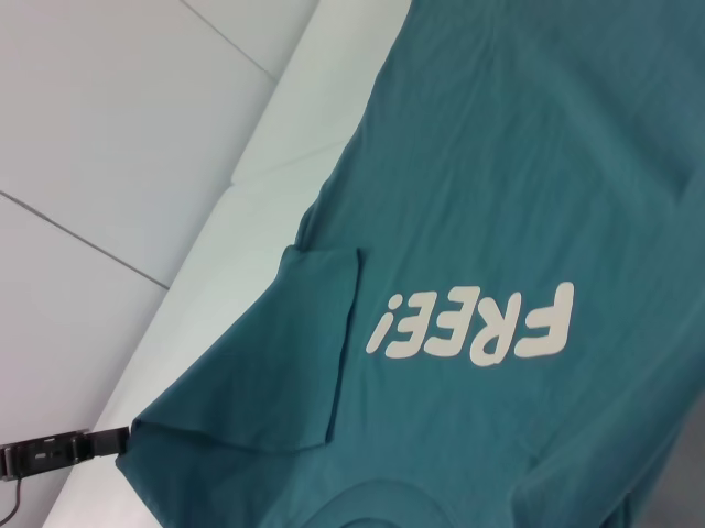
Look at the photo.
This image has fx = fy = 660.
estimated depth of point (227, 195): 39.7 inches
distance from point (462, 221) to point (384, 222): 4.1 inches
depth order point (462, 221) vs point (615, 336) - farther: point (462, 221)
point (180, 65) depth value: 40.2 inches
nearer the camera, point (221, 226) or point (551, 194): point (551, 194)
